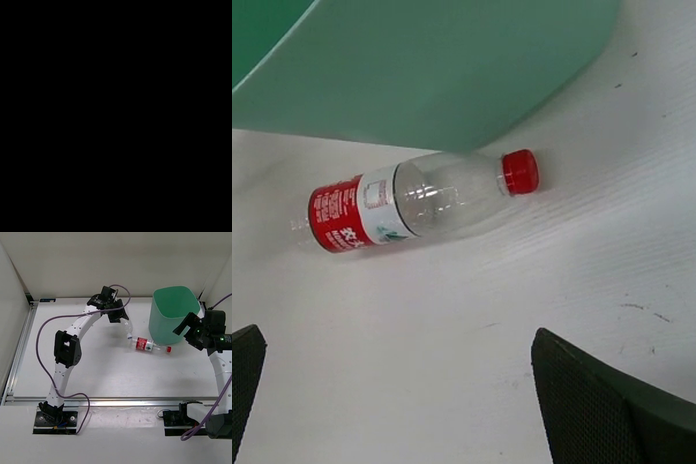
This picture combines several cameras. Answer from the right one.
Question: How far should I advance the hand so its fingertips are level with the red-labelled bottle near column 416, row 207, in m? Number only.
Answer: 0.199

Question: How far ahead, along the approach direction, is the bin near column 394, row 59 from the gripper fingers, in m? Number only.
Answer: 0.102

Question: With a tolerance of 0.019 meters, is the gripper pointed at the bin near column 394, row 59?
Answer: no

